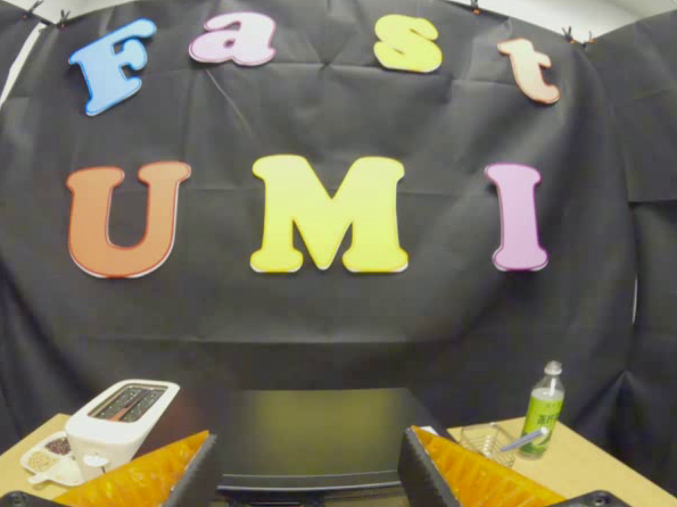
<question>is the camera less than 20 cm away from the green-labelled bottle at column 543, row 409</question>
<answer>No.</answer>
<question>is the camera less than 80 cm away from the white toaster at column 122, row 420</question>
<answer>Yes.</answer>
<question>is the camera less than 40 cm away from point column 82, row 75</question>
<answer>No.</answer>
<question>is the camera less than 120 cm away from point column 443, row 355</question>
<answer>Yes.</answer>
